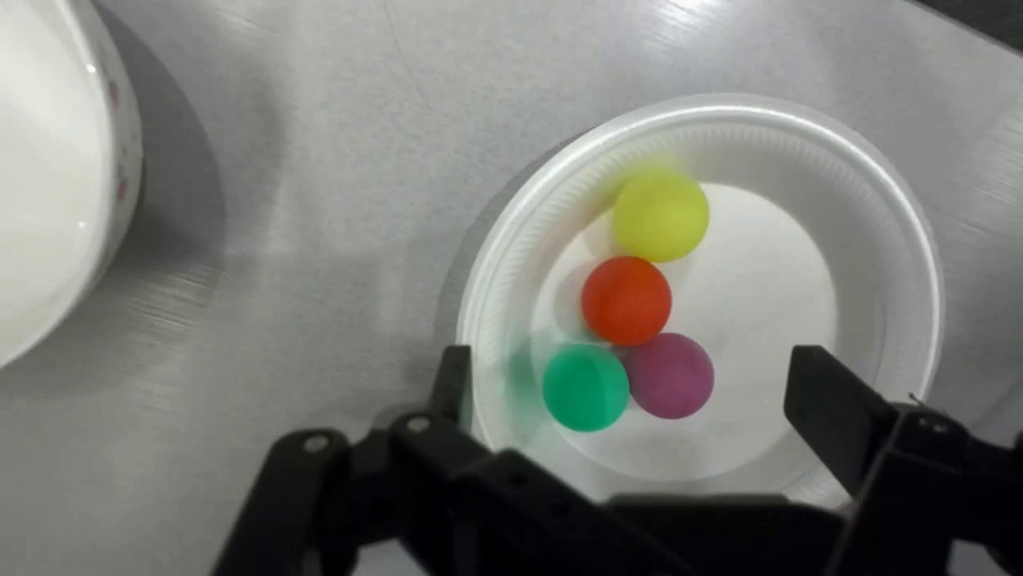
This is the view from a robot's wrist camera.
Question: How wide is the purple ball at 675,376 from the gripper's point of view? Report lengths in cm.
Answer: 3.9 cm

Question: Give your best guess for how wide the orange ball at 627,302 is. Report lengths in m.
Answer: 0.039 m

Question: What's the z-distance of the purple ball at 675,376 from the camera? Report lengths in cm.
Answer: 25.7 cm

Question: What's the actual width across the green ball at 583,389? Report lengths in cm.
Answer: 3.9 cm

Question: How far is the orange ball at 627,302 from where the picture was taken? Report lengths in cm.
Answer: 25.1 cm

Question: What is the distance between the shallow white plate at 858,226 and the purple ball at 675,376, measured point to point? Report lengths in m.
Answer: 0.109 m

